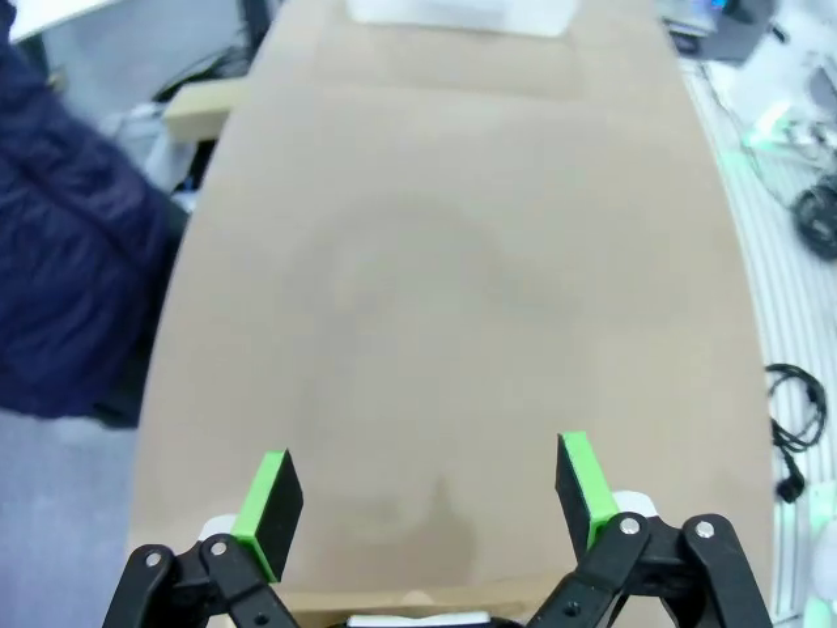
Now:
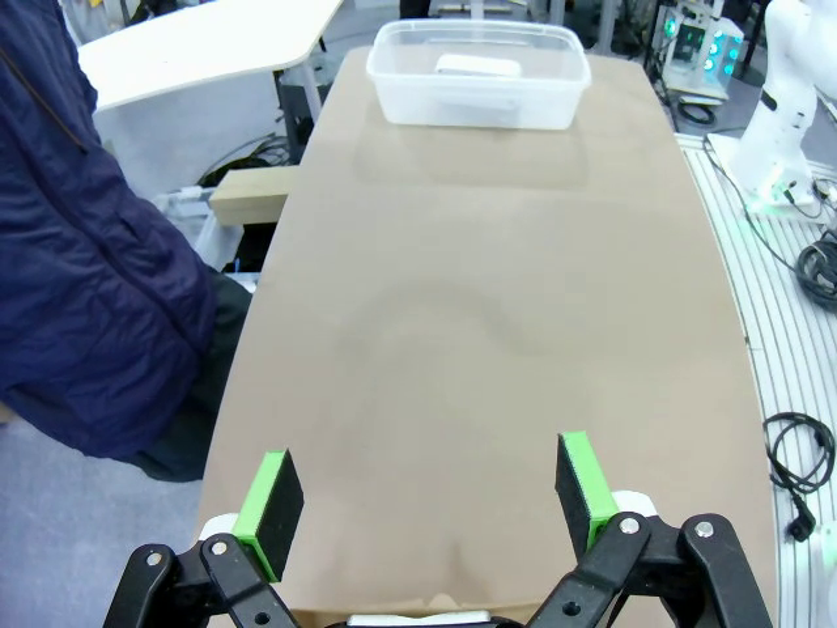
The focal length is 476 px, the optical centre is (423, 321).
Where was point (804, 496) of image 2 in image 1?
[795, 455]
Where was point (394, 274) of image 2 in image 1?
[359, 191]
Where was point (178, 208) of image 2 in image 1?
[130, 128]
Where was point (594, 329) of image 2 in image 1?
[590, 262]
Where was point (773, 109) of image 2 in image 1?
[783, 43]
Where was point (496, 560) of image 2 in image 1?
[479, 530]
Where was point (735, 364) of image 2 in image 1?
[741, 311]
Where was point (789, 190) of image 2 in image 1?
[788, 128]
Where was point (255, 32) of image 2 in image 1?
out of view
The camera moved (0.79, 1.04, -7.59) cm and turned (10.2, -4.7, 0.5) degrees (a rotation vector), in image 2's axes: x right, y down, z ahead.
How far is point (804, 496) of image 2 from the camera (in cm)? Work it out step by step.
Match in image 1: (795, 455)
Lens distortion: too large to triangulate
Estimated depth ~ 48.5 cm
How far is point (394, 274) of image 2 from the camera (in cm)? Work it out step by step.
Match in image 1: (359, 191)
Lens distortion: small
Without the rotation = (359, 191) rotated by (-10.2, 4.7, -0.5) degrees = (399, 280)
Disparity in y = 280 - 274 = 6 px, too small to triangulate
Estimated depth ~ 55.3 cm
